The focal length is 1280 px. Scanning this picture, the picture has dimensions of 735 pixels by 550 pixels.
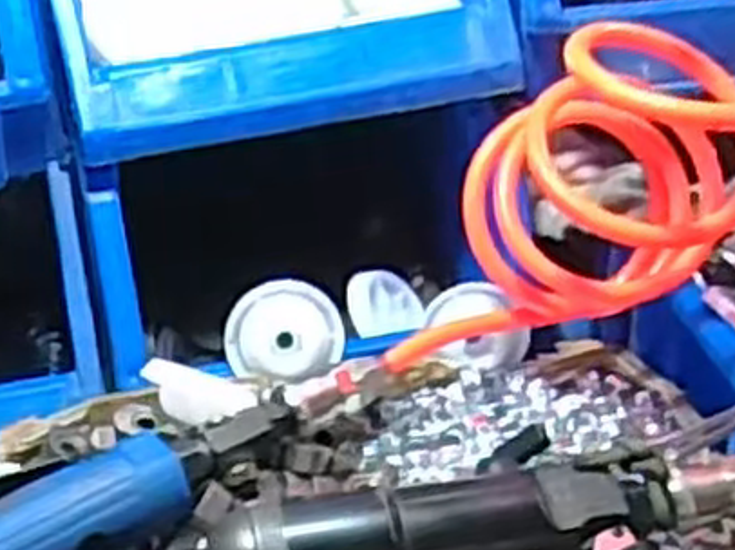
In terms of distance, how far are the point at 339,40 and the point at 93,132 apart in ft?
0.388

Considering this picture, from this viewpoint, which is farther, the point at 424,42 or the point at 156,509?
the point at 424,42

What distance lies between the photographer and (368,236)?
0.708 m

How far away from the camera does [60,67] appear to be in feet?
1.784

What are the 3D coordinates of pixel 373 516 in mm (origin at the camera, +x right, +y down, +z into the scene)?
(2, 79, 414)

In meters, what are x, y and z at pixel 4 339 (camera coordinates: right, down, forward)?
(-0.197, 0.035, 0.681)

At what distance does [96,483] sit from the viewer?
43.8 centimetres

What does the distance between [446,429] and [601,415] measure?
0.065 metres

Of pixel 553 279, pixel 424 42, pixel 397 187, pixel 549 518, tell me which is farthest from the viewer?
pixel 397 187

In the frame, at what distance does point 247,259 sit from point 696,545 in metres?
0.330

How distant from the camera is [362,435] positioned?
1.692ft

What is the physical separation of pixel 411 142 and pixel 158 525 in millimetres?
307

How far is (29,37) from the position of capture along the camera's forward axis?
0.520m

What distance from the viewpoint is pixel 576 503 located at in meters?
0.430

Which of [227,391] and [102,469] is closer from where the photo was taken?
[102,469]

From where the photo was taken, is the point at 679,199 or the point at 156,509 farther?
the point at 679,199

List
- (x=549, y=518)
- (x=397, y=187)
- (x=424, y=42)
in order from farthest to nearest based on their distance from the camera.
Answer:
(x=397, y=187), (x=424, y=42), (x=549, y=518)

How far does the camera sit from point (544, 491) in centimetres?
43.3

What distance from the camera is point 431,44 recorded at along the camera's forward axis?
0.578 meters

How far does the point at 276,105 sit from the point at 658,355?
20.8 centimetres

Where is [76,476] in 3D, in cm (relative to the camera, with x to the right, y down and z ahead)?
(-10.2, 7.1, 44.1)

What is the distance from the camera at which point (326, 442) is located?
51.1cm

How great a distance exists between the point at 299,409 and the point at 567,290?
0.119 meters
